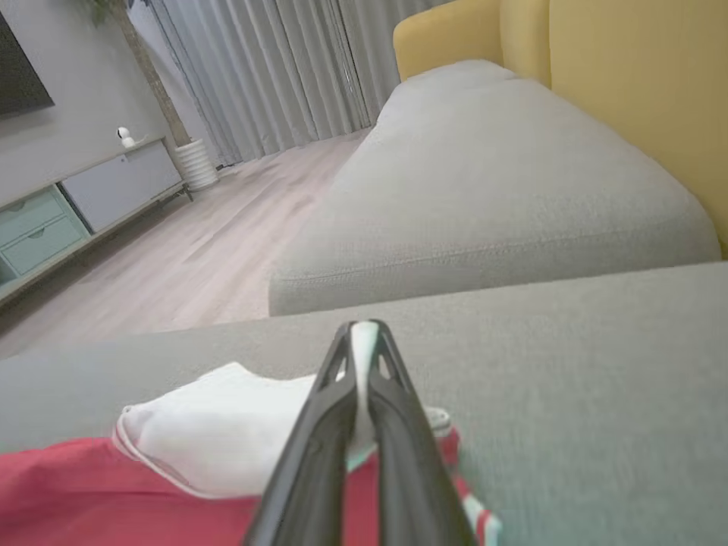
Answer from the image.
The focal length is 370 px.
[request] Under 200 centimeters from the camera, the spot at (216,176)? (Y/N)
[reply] N
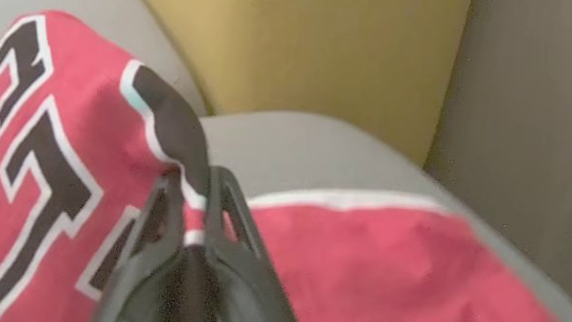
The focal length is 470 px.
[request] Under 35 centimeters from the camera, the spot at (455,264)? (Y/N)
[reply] Y
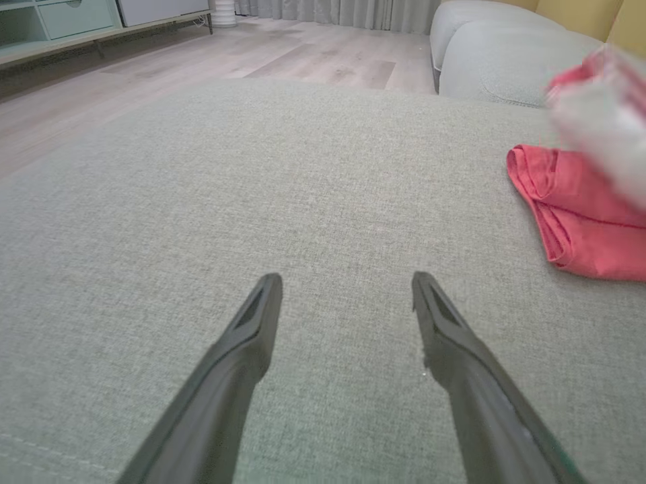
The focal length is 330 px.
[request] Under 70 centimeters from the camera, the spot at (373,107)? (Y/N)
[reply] Y
